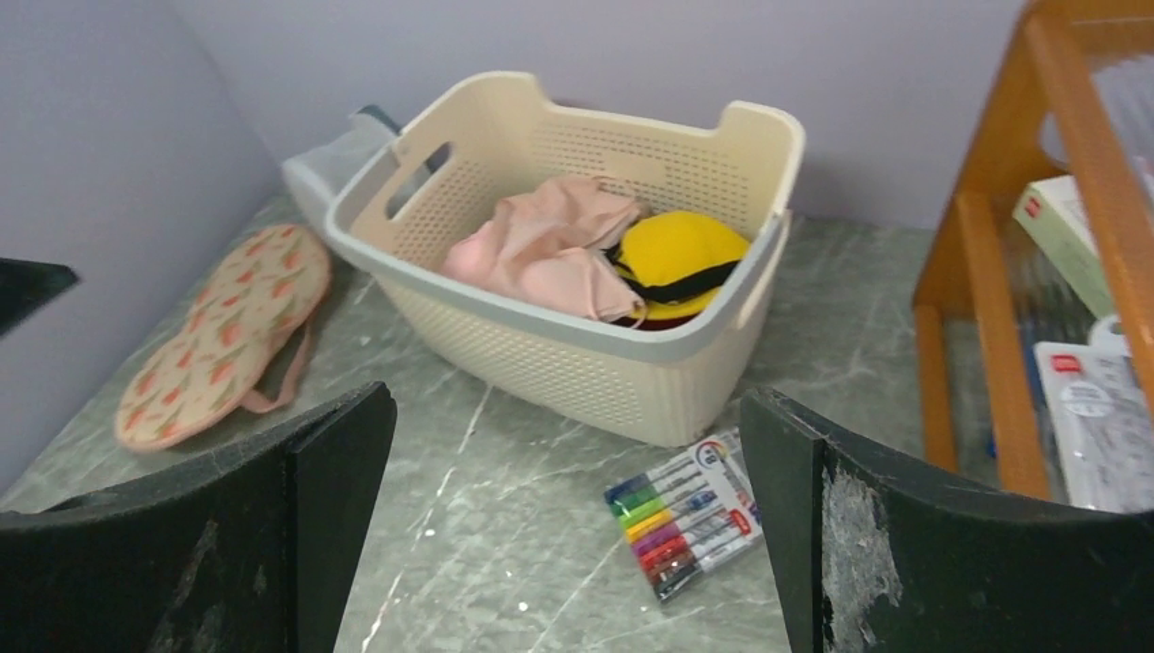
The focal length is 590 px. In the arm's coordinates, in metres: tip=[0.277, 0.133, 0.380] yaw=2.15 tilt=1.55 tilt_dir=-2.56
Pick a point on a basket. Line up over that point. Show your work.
Basket: pixel (643, 384)
Where the gripper would land: below the image
Error right in the image ~ 0.001 m
Error up in the image ~ 0.162 m
Image right, in the arm's axes = (cos(yaw), sin(yaw)) = (cos(2.15), sin(2.15)) = (-0.547, 0.837)
Image up, in the arm's axes = (-sin(yaw), cos(yaw)) = (-0.837, -0.547)
Move = error right * image right + error up * image up = 0.001 * (-0.547, 0.837) + 0.162 * (-0.837, -0.547) = (-0.136, -0.088) m
Goal = tip + move = (0.277, 0.133) + (-0.136, -0.088) = (0.141, 0.045) m
Distance to move = sqrt((-0.136)**2 + (-0.088)**2) = 0.162 m
Already lined up (within 0.02 m)? 0.162 >= 0.02, so no
